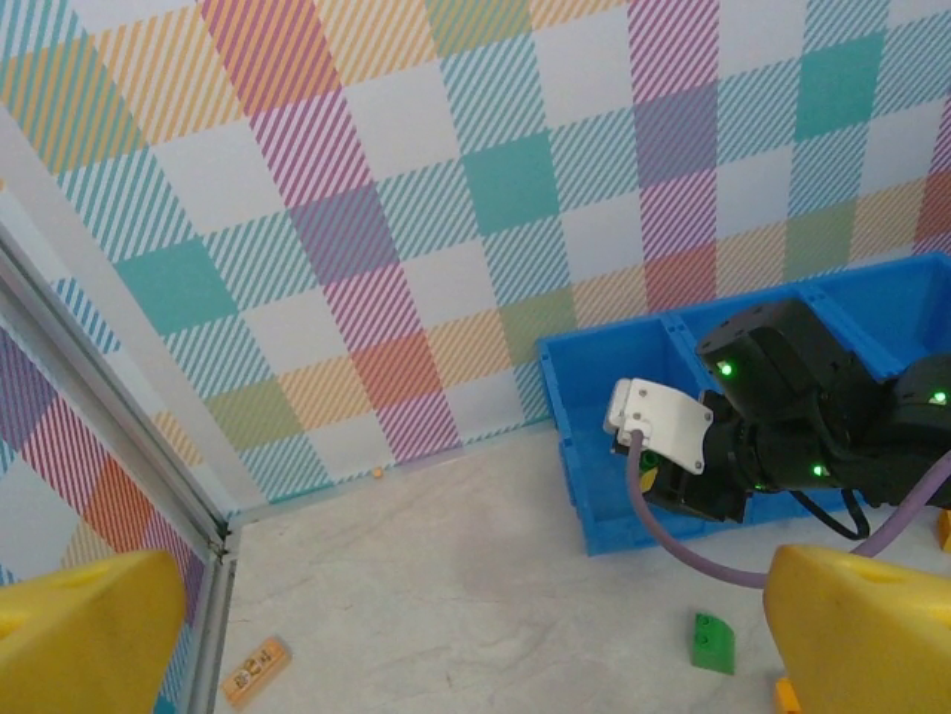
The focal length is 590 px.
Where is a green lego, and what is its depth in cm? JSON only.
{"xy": [715, 643], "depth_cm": 45.8}
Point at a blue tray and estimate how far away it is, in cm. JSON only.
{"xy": [886, 311], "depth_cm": 66.9}
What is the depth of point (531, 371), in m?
0.72
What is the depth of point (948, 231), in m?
0.72
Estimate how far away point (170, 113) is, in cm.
49.1
